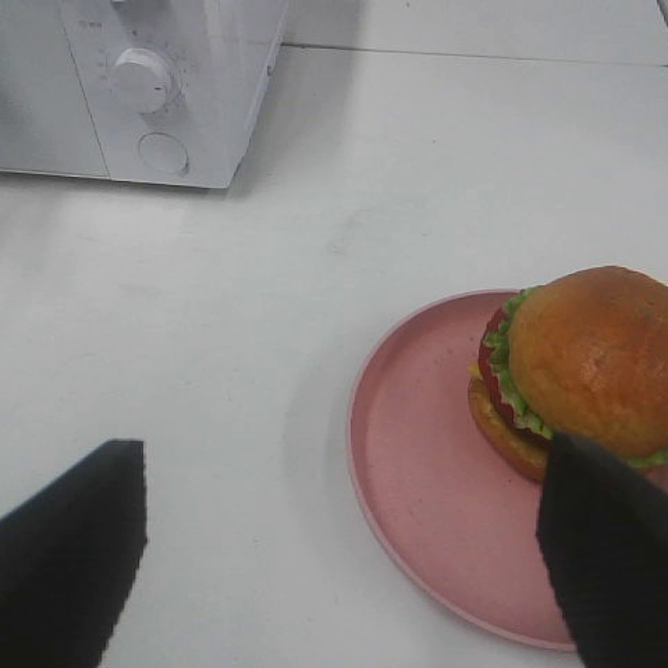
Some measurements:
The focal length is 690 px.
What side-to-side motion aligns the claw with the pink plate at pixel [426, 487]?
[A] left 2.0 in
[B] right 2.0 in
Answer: [B] right 2.0 in
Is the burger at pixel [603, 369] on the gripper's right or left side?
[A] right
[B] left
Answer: [A] right
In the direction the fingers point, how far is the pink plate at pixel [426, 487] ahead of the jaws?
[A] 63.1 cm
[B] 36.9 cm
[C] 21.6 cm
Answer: [C] 21.6 cm
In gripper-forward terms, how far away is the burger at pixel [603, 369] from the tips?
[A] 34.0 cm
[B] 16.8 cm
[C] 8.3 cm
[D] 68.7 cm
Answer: [B] 16.8 cm
